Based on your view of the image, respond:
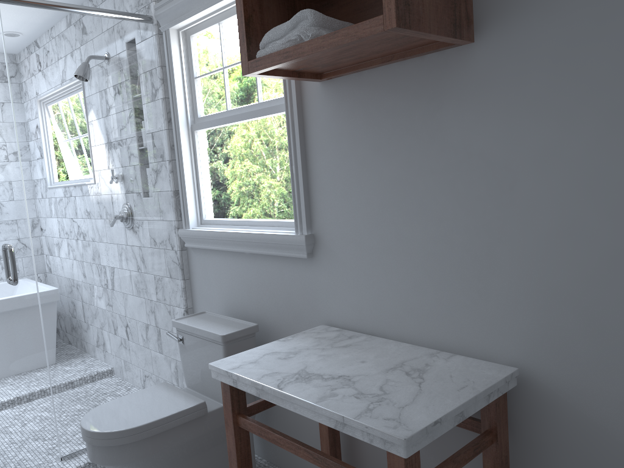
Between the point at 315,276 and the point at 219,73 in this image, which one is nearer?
the point at 315,276

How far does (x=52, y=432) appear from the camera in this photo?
439 cm

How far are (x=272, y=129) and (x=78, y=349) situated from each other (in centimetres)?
936

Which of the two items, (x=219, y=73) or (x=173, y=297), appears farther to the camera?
(x=219, y=73)

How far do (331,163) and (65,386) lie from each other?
13.7 ft

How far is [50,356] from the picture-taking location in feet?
17.6

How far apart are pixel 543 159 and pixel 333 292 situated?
970mm

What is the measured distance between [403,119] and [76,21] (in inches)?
243

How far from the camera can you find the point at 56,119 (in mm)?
6600

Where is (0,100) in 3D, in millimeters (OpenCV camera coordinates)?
(-3801, -1635, 6604)

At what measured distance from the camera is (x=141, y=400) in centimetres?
232

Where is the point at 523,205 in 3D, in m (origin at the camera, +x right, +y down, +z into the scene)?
(0.59, -0.08, 1.51)

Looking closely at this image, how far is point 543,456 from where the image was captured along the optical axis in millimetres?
1565

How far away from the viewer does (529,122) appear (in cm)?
147

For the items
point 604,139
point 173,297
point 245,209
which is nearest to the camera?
point 604,139

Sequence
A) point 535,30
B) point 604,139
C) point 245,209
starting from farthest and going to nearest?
point 245,209 → point 535,30 → point 604,139

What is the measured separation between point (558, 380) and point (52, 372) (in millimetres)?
4966

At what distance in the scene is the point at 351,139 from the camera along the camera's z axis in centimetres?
195

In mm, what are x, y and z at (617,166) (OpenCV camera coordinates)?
(747, -165, 1321)

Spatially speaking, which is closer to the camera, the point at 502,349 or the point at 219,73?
the point at 502,349

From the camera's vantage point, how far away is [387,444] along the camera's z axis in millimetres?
1260

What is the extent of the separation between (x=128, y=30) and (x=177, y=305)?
11.3ft

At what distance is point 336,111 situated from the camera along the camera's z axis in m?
1.98
